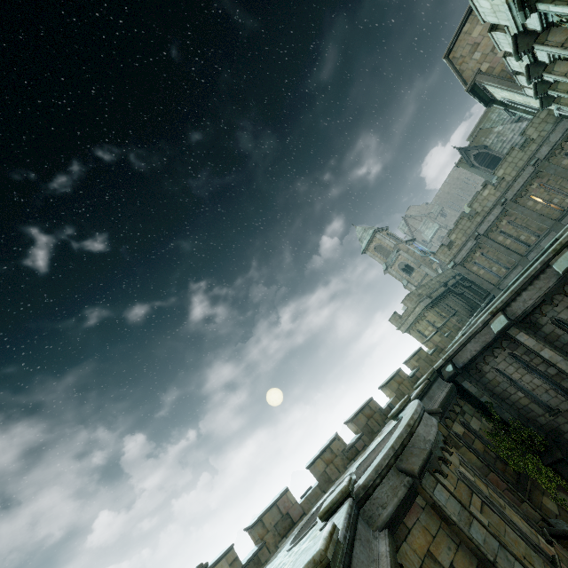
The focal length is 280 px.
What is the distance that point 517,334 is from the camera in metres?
11.6

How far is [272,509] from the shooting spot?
532 inches

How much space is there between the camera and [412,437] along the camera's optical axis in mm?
7738

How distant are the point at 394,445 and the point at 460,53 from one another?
27.1 m

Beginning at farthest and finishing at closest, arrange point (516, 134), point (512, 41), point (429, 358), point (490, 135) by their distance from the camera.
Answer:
point (490, 135)
point (516, 134)
point (429, 358)
point (512, 41)

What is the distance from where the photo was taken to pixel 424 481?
690cm

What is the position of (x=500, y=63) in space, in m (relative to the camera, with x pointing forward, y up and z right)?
(19.58, 15.20, 14.90)

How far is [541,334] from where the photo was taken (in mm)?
11422

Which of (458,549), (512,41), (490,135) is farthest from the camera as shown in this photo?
(490,135)

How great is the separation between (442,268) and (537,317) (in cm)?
3828

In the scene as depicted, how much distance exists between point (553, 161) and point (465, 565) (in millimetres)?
26419

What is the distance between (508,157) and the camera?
22.4 meters

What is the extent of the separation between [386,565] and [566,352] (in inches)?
444

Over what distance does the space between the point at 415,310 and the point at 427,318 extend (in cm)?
133

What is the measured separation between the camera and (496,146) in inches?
1463

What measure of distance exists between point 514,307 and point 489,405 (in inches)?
187

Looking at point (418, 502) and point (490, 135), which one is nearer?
point (418, 502)

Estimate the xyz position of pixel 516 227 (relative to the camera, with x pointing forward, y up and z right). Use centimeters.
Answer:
(2319, 460, 1902)

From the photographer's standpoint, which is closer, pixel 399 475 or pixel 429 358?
pixel 399 475

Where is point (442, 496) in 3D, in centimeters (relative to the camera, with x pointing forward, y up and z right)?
(674, -505, 376)

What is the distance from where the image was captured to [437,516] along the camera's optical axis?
6664 millimetres

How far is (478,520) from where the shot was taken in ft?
21.4

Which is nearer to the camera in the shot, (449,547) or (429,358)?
(449,547)
